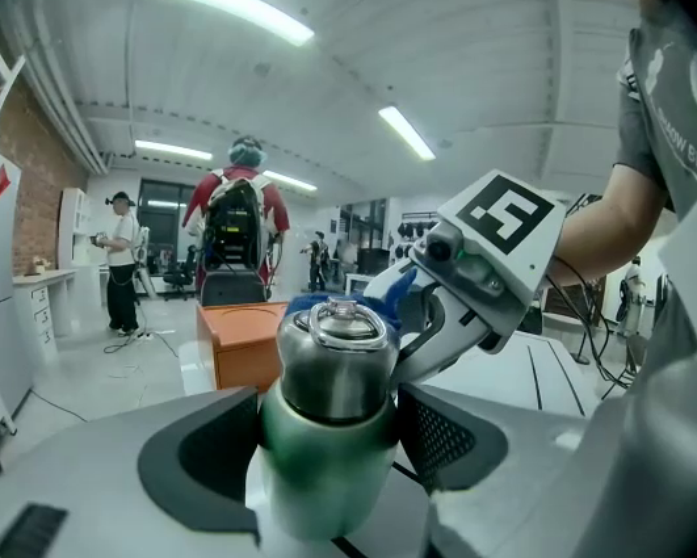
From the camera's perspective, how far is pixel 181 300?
10.403ft

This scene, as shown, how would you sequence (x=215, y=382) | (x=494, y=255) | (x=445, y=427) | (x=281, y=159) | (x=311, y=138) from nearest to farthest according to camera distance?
(x=445, y=427) < (x=494, y=255) < (x=215, y=382) < (x=311, y=138) < (x=281, y=159)

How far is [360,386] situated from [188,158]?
500.8 centimetres

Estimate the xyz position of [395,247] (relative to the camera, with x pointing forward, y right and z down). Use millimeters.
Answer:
(3971, 954, -636)

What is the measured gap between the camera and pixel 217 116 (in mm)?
2002

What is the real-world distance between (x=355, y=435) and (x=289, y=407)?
34 millimetres

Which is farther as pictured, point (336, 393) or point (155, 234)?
point (155, 234)

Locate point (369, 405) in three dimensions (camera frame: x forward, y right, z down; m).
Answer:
(0.086, 0.011, 0.060)

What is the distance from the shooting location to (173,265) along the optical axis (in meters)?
3.344

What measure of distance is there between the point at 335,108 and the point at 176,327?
3457 mm

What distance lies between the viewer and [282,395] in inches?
3.43

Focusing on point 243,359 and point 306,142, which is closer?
point 243,359

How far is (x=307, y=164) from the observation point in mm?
3676

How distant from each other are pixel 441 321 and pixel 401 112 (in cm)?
235.9

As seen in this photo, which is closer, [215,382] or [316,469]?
[316,469]

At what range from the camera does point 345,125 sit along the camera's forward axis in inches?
96.49

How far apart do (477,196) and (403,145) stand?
3465 millimetres

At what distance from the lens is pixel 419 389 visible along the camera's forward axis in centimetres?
9.9

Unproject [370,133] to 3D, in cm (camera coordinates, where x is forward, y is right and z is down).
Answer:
(260.1, 36.1, -216.2)

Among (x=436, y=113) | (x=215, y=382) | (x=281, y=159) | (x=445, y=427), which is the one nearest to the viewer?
(x=445, y=427)

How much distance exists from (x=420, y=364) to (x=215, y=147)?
4.337 meters

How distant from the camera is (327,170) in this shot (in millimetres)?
3932

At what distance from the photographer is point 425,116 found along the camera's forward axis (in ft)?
6.677
